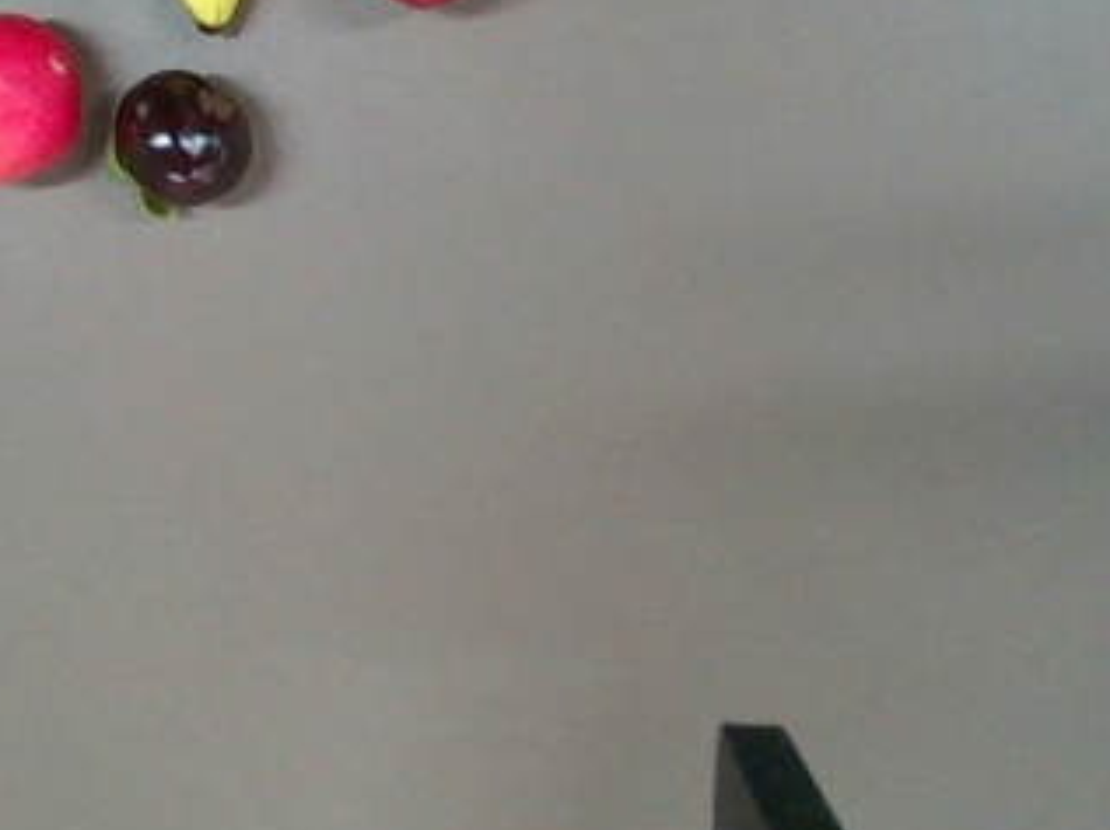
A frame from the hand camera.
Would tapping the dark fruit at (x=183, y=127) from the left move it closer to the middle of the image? yes
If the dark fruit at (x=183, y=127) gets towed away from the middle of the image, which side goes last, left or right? right
